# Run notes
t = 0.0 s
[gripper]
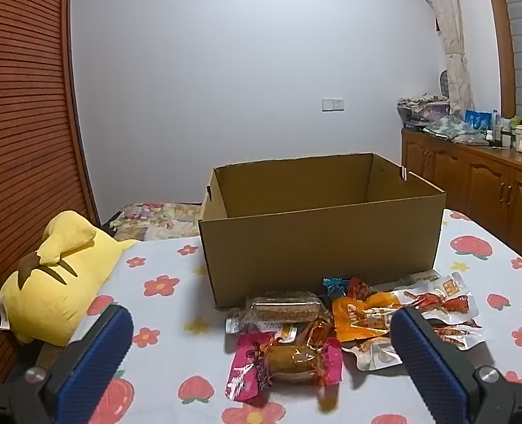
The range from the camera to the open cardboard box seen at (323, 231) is 34.3 cm.
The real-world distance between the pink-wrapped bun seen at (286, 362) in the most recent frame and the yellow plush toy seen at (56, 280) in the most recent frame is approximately 54.7 cm.
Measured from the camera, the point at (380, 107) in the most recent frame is 220.1 cm away.
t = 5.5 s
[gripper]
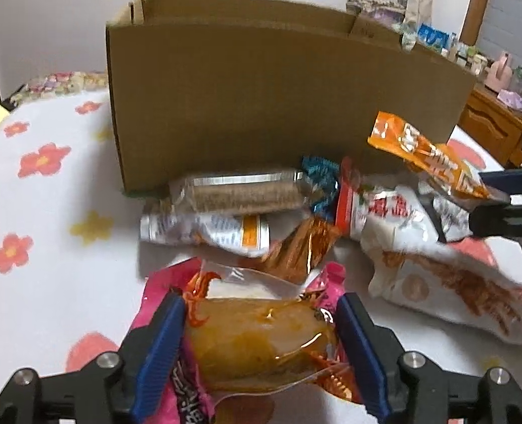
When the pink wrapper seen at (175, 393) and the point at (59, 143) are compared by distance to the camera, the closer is the pink wrapper seen at (175, 393).
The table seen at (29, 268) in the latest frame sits 15.3 cm from the camera.
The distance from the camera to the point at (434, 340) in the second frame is 15.9 cm.
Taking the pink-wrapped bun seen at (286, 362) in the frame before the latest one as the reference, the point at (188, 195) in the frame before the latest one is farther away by 207.9 cm.
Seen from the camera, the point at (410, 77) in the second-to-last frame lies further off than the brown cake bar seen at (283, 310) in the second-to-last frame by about 179.1 cm.
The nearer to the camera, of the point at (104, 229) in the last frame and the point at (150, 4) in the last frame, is the point at (104, 229) in the last frame.
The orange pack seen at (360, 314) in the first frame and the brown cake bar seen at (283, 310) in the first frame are 8.5 cm apart.
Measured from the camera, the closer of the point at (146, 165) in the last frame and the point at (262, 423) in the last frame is the point at (262, 423) in the last frame.
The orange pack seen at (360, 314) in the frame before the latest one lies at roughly 30.9 cm from the camera.
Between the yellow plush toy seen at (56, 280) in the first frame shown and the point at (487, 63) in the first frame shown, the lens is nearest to the yellow plush toy seen at (56, 280) in the first frame shown.
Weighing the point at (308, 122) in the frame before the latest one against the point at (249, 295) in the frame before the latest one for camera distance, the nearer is the point at (249, 295) in the frame before the latest one.
